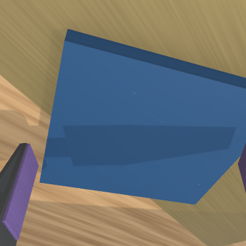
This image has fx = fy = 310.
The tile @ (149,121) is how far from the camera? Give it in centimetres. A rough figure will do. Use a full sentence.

Along the camera's viewing axis, the tile @ (149,121) is 13 cm out.

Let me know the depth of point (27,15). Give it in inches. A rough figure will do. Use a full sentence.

Seen from the camera, point (27,15) lies at a depth of 4 in.

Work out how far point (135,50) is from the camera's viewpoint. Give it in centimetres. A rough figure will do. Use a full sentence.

The camera is separated from point (135,50) by 11 cm.

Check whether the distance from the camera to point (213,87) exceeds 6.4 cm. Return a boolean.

true

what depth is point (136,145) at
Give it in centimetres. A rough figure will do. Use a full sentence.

The z-distance from the camera to point (136,145) is 14 cm.

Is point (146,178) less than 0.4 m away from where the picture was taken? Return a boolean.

true

